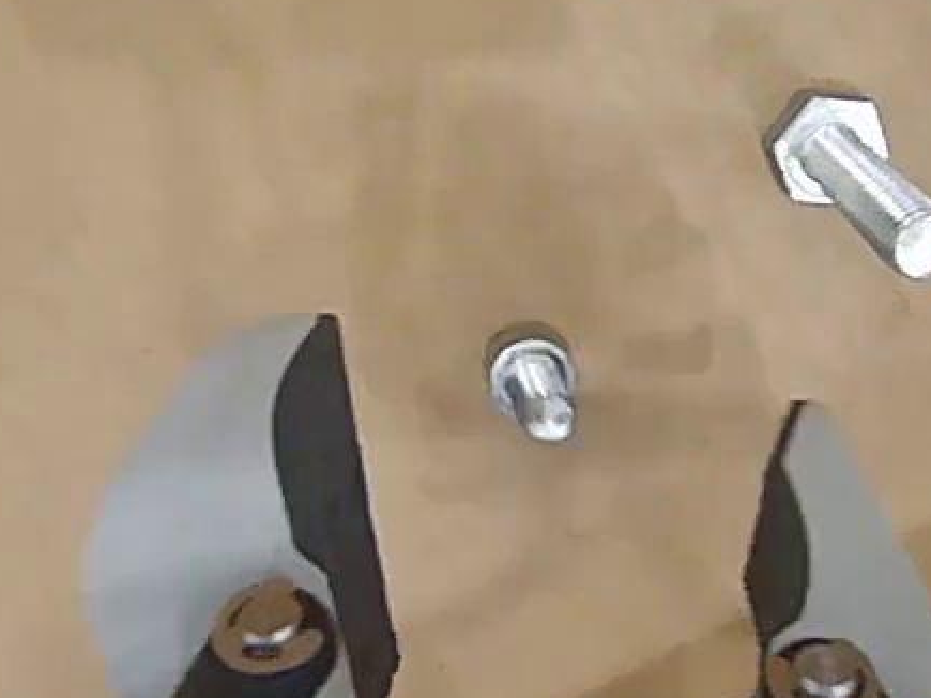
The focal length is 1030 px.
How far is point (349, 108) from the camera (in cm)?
13.1
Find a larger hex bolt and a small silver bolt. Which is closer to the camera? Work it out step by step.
Larger hex bolt: pixel (857, 187), depth: about 11.5 cm
Small silver bolt: pixel (531, 384), depth: about 14.2 cm
Compare the depths: 11.5 < 14.2
Answer: larger hex bolt
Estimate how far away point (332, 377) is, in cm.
10.9
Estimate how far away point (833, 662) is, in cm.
9.1
